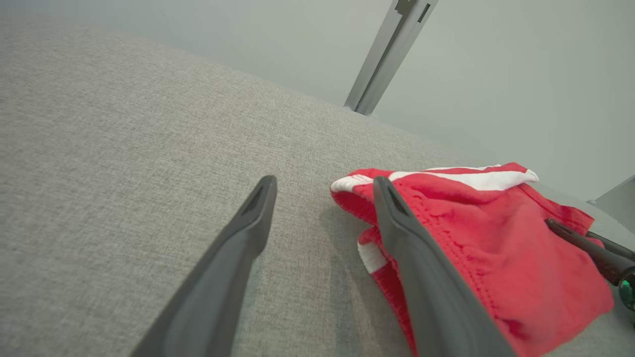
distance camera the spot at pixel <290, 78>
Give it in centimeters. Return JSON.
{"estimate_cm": 56.3}
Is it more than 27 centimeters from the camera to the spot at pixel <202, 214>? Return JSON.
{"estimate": false}
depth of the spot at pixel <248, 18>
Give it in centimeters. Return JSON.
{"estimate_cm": 48.0}
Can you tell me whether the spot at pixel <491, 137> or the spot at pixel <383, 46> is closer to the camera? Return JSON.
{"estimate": "spot at pixel <383, 46>"}
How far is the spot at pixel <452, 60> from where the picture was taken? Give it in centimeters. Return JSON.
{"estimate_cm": 52.8}
